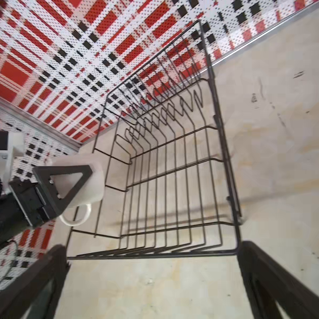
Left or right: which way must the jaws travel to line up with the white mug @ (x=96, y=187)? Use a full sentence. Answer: To line up with the white mug @ (x=96, y=187), the gripper must shift left.
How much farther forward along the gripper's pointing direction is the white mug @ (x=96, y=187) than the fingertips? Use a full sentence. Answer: To be level with the white mug @ (x=96, y=187), the gripper must still advance 7.5 inches.
